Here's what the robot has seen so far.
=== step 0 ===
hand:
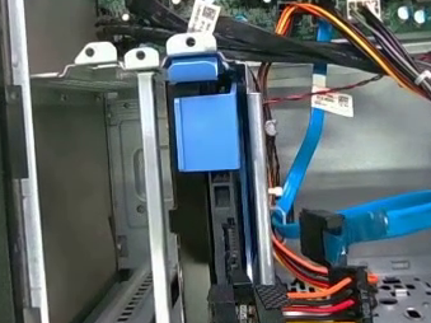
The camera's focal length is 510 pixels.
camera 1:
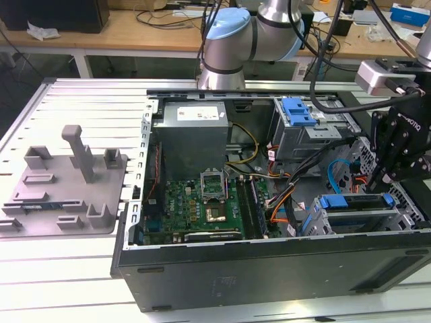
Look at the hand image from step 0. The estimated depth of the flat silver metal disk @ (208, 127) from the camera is 17.5 centimeters.
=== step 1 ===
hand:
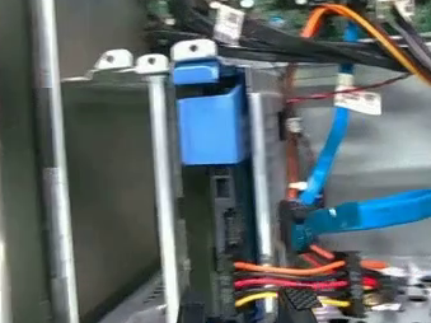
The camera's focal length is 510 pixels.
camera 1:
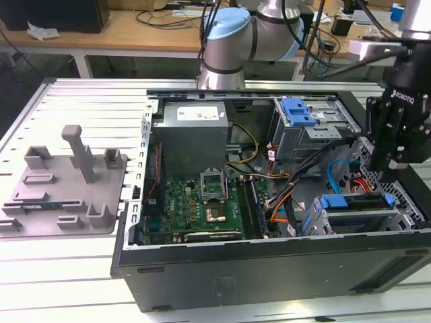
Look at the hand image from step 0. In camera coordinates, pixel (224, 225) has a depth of 18.3 centimeters.
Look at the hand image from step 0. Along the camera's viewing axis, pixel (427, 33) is 30.1 centimeters out.
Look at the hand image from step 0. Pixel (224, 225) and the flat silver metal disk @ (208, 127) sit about 3.6 centimeters from each other.
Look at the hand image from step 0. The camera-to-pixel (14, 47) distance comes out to 16.8 centimeters.
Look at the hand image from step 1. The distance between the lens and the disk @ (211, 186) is 20.3 centimeters.
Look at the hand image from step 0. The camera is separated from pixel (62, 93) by 25.4 centimeters.
